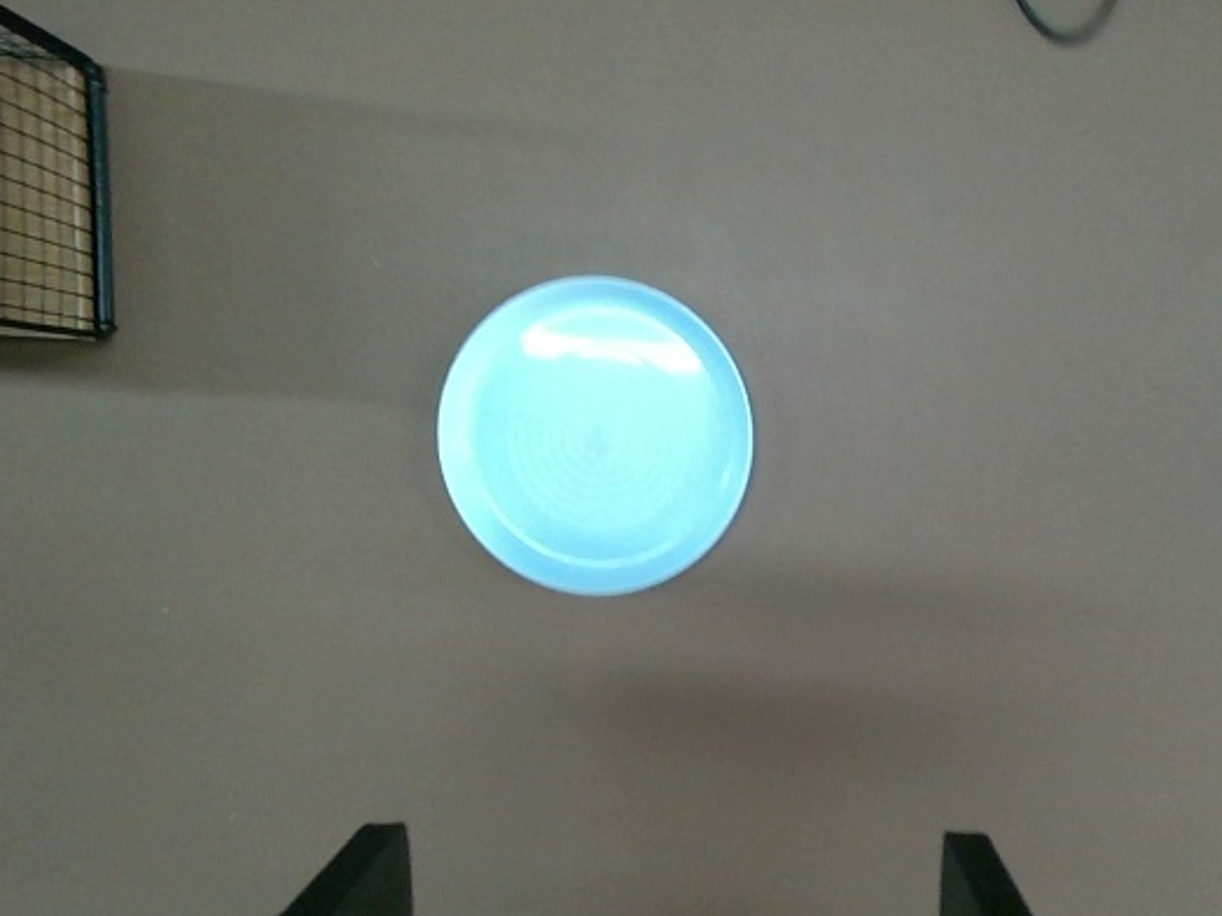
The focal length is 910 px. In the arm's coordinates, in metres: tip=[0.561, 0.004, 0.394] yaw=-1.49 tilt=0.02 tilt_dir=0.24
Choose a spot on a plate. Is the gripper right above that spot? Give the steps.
Plate: pixel (594, 421)
Going straight down, the gripper lands at: (722, 560)
Offset right in the picture ≈ -0.076 m
Offset up in the picture ≈ 0.086 m
Picture right, in the arm's axes = (cos(yaw), sin(yaw)) = (cos(-1.49), sin(-1.49)) = (0.081, -0.997)
Picture up, in the arm's axes = (-sin(yaw), cos(yaw)) = (0.997, 0.081)
Move = offset right × picture right + offset up × picture up = -0.076 × (0.081, -0.997) + 0.086 × (0.997, 0.081) = (0.080, 0.083) m
New position = tip + move = (0.561, 0.004) + (0.080, 0.083) = (0.641, 0.087) m
Distance to move = √(0.080² + 0.083²) = 0.115 m
Lined up (within 0.02 m)? 0.115 ≥ 0.02, so no
